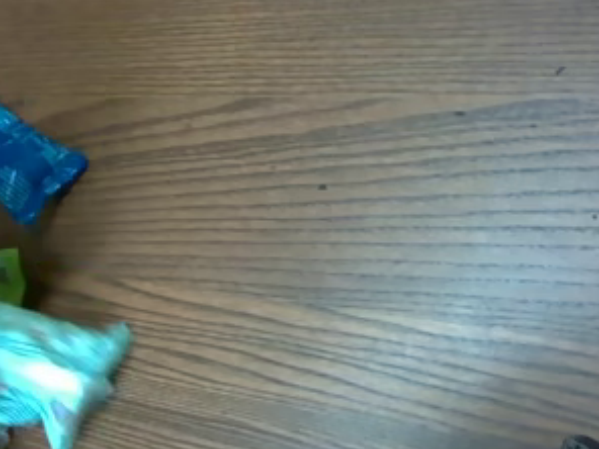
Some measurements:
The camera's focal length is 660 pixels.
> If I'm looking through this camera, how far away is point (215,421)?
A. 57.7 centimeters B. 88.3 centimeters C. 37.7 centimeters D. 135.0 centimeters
C. 37.7 centimeters
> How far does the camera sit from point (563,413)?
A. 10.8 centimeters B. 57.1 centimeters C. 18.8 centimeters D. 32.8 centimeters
D. 32.8 centimeters
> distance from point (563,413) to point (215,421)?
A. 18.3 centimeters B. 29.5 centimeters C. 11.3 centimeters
A. 18.3 centimeters
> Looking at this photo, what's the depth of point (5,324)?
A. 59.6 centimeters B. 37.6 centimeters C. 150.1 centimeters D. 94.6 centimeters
B. 37.6 centimeters
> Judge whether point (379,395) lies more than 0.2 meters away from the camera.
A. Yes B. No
A. Yes
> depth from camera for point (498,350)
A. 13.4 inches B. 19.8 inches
A. 13.4 inches
